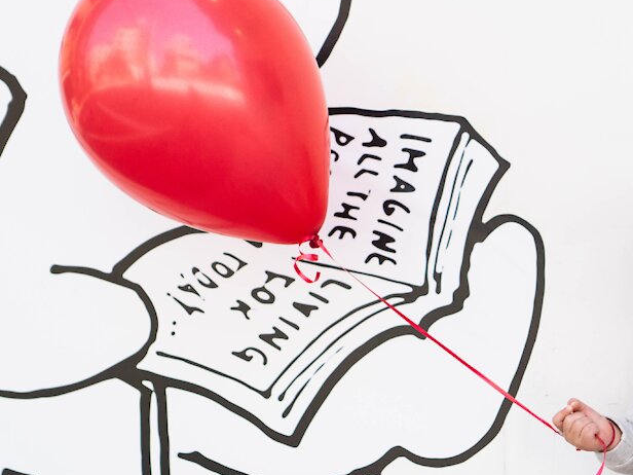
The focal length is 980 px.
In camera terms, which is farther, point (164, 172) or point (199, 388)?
point (199, 388)

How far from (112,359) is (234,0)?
67 cm

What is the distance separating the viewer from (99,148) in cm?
130

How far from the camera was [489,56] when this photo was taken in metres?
1.52

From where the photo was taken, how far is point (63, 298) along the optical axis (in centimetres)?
170

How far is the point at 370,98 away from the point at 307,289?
322 millimetres

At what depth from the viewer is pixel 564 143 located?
4.88ft

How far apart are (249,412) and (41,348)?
0.38m

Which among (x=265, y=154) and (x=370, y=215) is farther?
(x=370, y=215)

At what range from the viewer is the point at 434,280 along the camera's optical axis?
5.00 feet

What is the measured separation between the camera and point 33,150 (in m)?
1.73

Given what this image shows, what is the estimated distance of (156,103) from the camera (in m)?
1.24

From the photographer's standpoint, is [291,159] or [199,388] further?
[199,388]

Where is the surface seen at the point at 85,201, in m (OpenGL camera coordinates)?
(-0.38, 0.06, -1.70)

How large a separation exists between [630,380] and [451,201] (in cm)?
39

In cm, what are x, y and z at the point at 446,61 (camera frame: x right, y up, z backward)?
(21, 28, -154)

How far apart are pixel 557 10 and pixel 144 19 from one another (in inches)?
25.1

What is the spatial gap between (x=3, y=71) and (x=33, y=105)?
8 cm

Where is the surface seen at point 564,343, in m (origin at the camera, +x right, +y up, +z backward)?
(0.38, -0.16, -1.47)

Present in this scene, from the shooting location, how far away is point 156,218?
1667 mm

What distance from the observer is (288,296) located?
159cm
